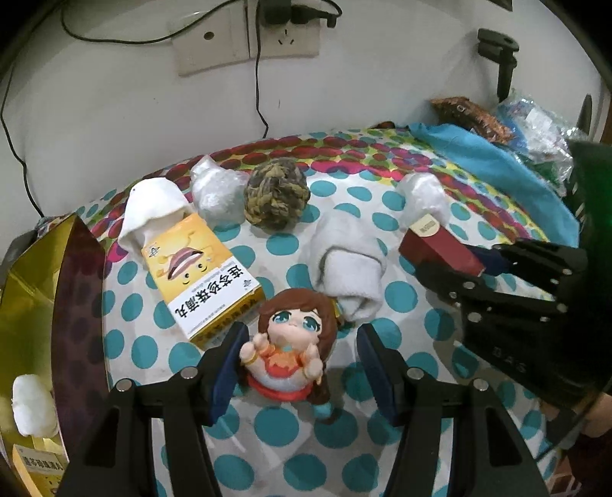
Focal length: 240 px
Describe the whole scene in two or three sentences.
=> A cloth with teal dots, and a band of red and green dots at the back, covers a surface against a pale wall with sockets and black cables. On it are a brown-haired doll, a yellow and white box, pale cloths and crumpled bundles, with plastic bags at the back right. Black gripper jaws come in from the bottom, and another black arm on the right is by a dark red box.
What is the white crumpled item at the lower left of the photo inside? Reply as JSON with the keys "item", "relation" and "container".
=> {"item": "white crumpled item", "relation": "in", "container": "open box with a gold inside"}
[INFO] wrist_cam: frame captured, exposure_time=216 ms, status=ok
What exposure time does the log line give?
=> The exposure time is 216 ms.
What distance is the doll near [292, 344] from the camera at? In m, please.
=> 0.100
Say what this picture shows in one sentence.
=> Black robot grippers reach over a spotted cloth where a small doll, a yellow and white box and several crumpled items are lying.
